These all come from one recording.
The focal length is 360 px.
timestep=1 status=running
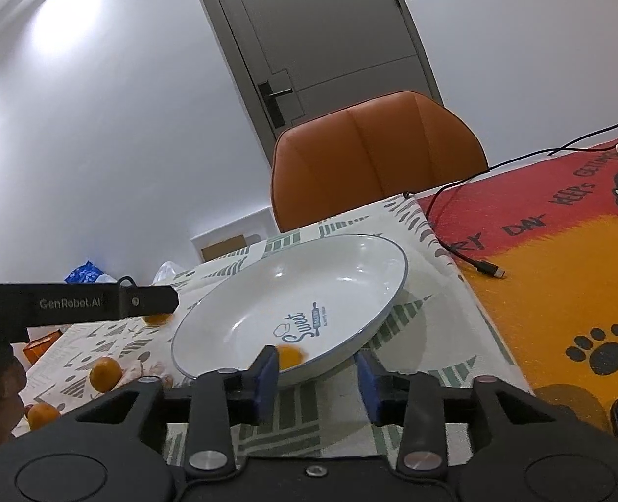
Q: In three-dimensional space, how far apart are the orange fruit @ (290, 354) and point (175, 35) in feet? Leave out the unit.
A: 6
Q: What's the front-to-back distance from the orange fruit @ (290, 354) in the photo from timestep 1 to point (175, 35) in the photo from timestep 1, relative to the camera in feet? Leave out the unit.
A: 4
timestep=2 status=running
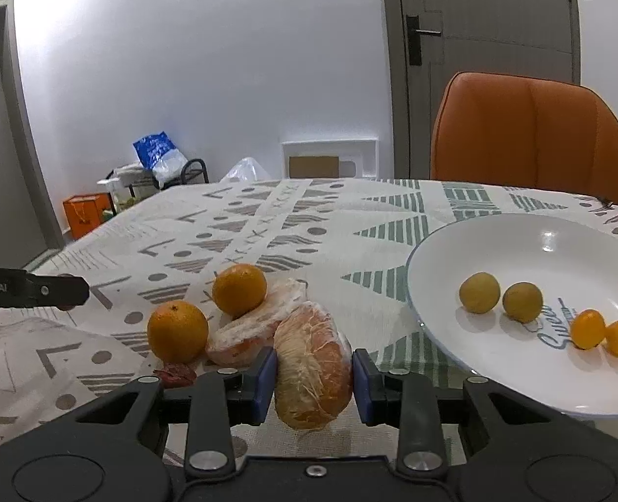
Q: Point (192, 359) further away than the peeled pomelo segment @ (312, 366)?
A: Yep
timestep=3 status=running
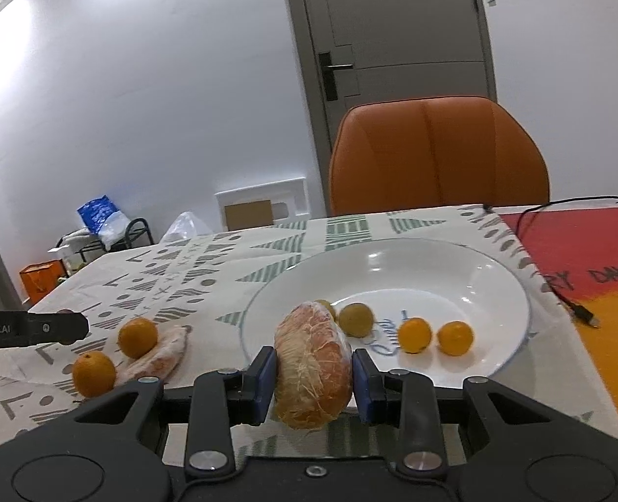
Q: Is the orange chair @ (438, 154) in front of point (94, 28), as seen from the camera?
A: Yep
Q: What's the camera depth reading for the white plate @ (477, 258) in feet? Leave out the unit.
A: 1
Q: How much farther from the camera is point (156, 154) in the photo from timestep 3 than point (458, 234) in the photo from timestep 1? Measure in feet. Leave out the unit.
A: 5
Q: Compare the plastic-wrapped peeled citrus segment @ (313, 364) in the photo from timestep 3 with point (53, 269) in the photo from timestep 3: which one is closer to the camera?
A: plastic-wrapped peeled citrus segment @ (313, 364) in the photo from timestep 3
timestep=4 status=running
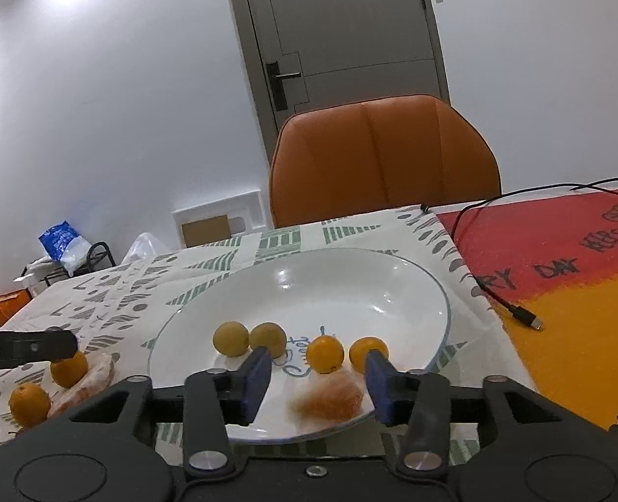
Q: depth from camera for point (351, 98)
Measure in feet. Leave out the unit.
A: 5
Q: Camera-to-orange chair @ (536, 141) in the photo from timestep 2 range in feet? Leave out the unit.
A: 2
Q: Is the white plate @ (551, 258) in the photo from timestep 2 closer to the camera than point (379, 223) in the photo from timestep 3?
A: Yep
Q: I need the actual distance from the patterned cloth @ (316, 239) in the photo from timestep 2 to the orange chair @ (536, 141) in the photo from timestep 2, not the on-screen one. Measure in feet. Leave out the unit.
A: 2
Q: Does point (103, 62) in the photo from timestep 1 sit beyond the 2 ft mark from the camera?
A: Yep
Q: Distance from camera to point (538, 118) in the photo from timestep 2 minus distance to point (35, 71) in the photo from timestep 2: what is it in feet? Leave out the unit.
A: -4
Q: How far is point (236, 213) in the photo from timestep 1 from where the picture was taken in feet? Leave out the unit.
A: 6
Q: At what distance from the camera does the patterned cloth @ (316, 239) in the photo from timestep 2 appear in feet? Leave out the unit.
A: 1
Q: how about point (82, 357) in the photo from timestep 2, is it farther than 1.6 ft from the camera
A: Nope
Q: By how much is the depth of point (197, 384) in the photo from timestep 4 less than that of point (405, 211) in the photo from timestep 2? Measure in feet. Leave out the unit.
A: 1
